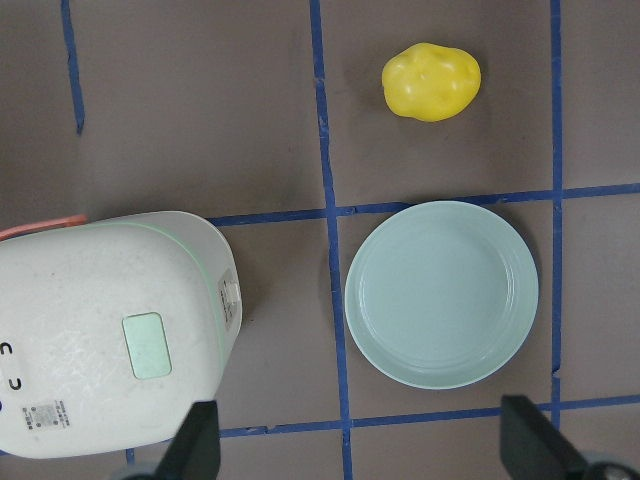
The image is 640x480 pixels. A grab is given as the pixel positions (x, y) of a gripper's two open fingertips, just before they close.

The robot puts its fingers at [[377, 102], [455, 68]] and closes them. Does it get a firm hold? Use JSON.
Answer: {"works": false, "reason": "finger_hits_object"}

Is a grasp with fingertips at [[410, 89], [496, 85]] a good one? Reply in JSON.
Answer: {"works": false, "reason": "finger_hits_object"}

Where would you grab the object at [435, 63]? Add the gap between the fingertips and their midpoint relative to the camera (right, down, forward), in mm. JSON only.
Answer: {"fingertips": [[420, 132], [434, 38]], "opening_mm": 89, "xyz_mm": [98, -147, 449]}

